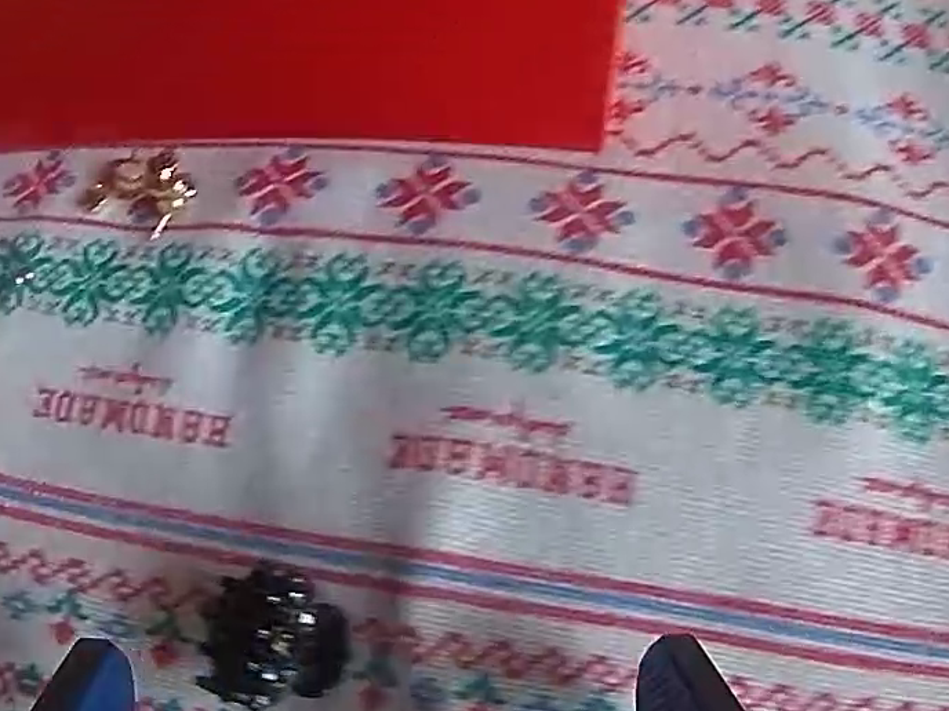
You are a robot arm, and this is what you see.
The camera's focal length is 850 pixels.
From the viewpoint of this photo, the red box is 12.5cm away.
The vector from the red box at pixel 402,35 to the dark charm at pixel 272,644 has a length of 9.9cm.
A gripper closing on the dark charm at pixel 272,644 needs an opening of about 2.3cm.
